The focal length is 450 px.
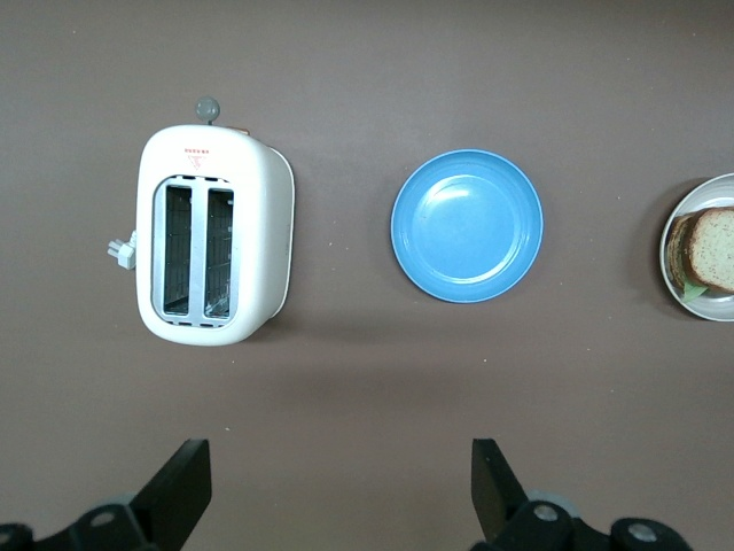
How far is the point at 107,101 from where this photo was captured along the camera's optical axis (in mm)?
570

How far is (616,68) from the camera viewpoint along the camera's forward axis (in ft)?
1.883

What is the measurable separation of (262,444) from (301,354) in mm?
147

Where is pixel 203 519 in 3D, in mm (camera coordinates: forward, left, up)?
(652, 247, -354)

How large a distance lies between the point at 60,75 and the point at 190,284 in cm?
36.7

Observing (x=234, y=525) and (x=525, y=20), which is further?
(x=234, y=525)

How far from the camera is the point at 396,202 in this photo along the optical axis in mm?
569

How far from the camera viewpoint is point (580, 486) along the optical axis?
0.651m

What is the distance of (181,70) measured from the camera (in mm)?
567

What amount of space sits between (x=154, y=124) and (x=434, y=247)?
40.0 centimetres

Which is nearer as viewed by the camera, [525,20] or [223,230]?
[223,230]

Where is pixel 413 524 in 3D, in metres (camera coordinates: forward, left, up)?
(0.655, -0.063, -0.362)

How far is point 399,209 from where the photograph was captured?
576mm

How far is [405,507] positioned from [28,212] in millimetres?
667

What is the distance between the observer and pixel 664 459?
2.124ft

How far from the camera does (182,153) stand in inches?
16.53

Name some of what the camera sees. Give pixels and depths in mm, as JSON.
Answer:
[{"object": "sandwich", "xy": [713, 248], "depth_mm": 546}]

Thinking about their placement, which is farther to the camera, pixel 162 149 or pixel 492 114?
pixel 492 114
